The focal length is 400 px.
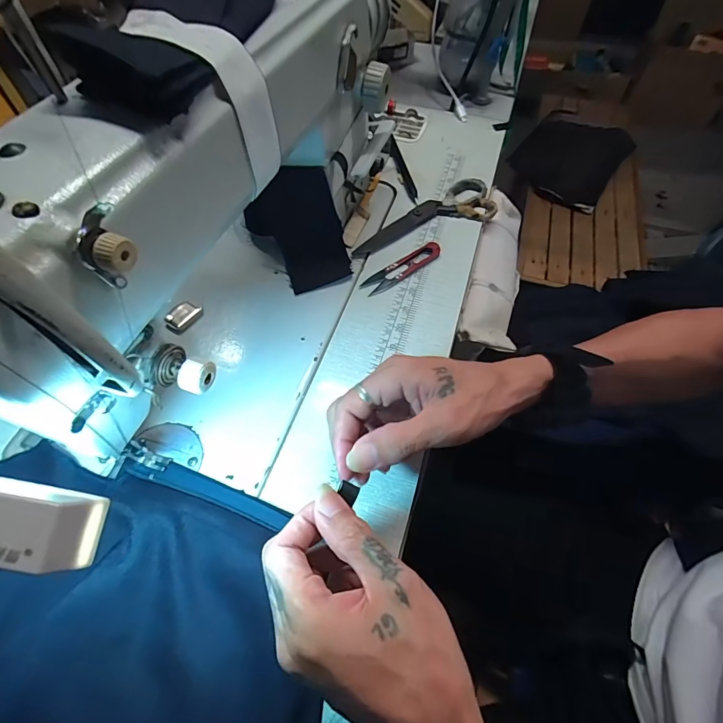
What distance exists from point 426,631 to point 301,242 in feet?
1.186

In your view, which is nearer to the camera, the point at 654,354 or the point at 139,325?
the point at 139,325

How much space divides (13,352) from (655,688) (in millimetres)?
528

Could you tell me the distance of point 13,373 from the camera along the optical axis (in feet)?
0.499

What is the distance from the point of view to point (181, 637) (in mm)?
252

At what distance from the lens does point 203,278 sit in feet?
1.356

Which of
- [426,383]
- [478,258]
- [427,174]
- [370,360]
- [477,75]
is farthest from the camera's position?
[477,75]

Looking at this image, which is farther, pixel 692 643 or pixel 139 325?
pixel 692 643

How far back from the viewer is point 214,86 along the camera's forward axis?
215 millimetres

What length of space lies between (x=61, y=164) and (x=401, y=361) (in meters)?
0.195

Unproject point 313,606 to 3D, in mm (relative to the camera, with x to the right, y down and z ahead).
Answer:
(-22, 112, 186)

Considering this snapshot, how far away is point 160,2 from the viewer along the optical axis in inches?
12.00

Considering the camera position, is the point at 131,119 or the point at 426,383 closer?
the point at 131,119

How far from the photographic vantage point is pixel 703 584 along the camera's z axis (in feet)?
1.101

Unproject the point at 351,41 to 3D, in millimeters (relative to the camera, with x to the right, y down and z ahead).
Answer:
(-8, -269, 326)

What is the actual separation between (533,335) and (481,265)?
0.578 ft

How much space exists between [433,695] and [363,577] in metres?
0.054

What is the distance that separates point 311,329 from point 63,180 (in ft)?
0.800

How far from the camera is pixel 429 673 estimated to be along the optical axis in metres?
0.177

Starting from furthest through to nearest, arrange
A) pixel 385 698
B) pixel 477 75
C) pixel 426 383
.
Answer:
1. pixel 477 75
2. pixel 426 383
3. pixel 385 698

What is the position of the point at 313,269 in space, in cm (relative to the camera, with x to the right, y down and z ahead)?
(-5.1, -10.0, 42.7)

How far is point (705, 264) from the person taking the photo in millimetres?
766

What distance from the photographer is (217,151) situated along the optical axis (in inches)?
8.72
